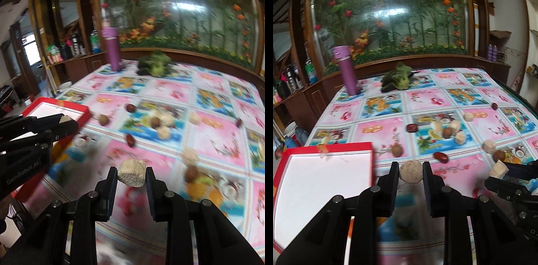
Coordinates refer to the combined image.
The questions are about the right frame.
What distance is the shallow rectangular red box at pixel (329,146) from the camera at? Roughly is fine. 0.23 m.
What distance is the upright purple cylindrical flask at pixel (346,70) from the camera at? Roughly is fine. 0.41 m.
What distance is the wrinkled dark red date at pixel (440,156) from the camera at? Roughly is fine. 0.21 m.
What distance is the glossy tablecloth at pixel (451,97) from the camera at? Roughly is fine. 0.38 m.
